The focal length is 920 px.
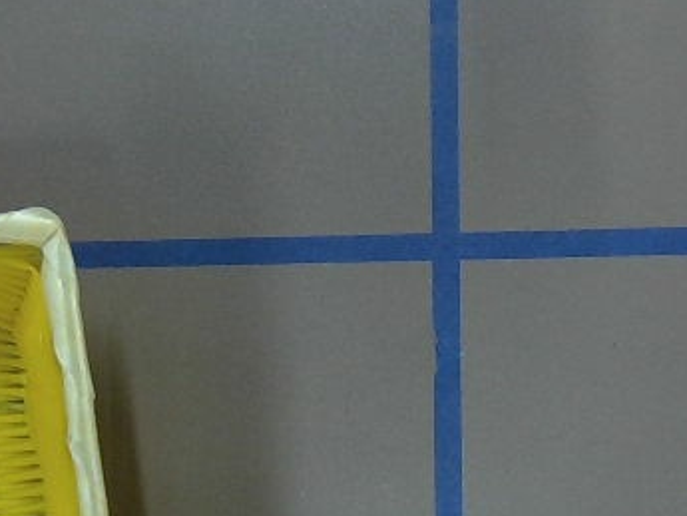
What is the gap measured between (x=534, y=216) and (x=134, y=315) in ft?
0.502

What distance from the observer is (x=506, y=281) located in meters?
0.343

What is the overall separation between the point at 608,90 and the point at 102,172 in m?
0.189

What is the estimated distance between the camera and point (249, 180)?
1.128 feet

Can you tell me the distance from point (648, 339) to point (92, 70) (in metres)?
0.229

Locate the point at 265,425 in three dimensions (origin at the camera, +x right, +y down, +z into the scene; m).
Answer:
(-0.029, 0.062, 0.338)

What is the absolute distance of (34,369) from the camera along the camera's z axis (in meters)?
0.305

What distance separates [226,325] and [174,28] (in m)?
0.113

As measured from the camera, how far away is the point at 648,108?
0.345 meters

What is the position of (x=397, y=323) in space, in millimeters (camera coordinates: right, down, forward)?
(20, 24, 341)

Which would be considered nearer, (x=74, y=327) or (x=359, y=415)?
(x=74, y=327)

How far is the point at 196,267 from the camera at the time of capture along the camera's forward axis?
0.342 m

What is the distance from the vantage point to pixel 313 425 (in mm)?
339

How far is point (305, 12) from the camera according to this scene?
0.347 metres

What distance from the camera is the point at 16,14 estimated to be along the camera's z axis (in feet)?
1.140

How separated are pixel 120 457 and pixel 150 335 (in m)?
0.047

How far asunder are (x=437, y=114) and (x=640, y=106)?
74mm

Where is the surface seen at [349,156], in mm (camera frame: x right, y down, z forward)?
(2, -38, 344)

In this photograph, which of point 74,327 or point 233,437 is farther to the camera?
point 233,437

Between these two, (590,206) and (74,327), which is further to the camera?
(590,206)

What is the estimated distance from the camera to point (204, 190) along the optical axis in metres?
0.344
